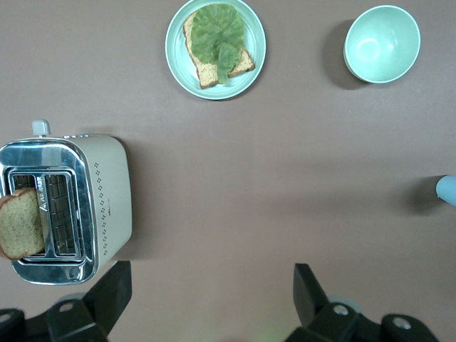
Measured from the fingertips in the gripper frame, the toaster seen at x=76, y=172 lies 23.4 centimetres left, 4.0 centimetres up and 27.6 centimetres forward.
